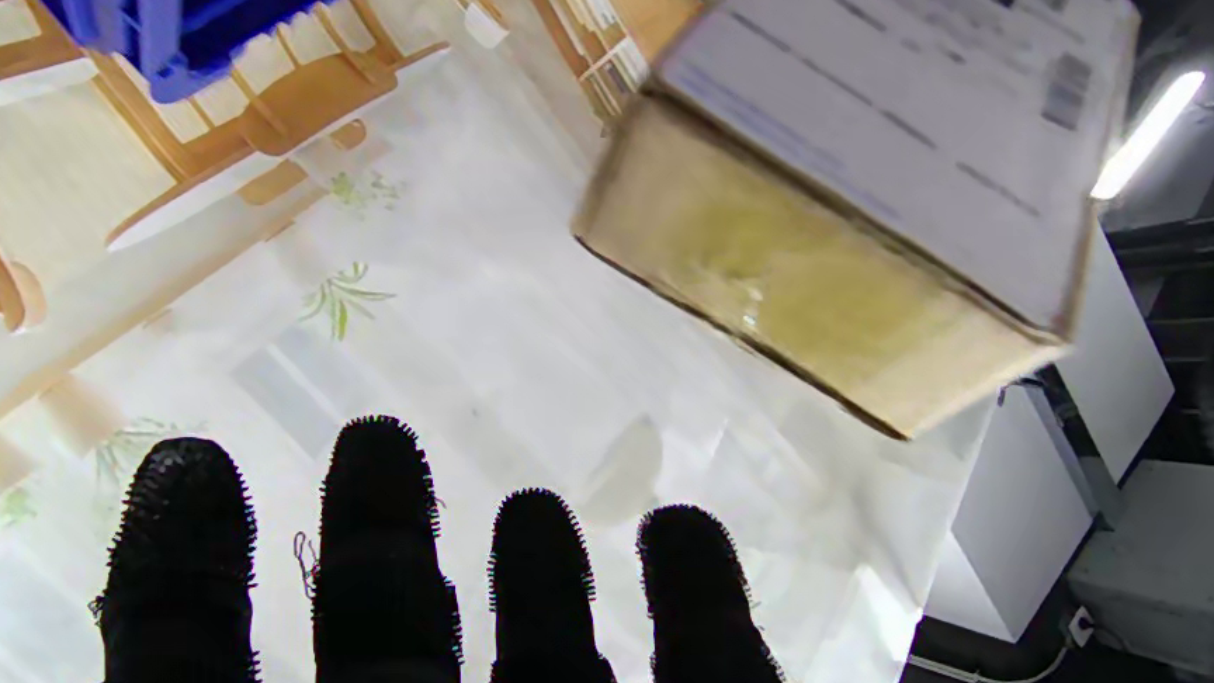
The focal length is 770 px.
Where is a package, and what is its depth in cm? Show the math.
Pixel: (838, 194)
Opposite edges: (693, 24), (1085, 262)
Span in the image = √((1085 - 693)² + (262 - 24)²) = 459 px
Actual span ≈ 7.8 cm
Depth = focal length · actual span / span in the image = 770 · 7.8 / 459 = 13.1 cm
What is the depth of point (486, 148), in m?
0.804
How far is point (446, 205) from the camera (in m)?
0.752
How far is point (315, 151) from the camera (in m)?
0.692
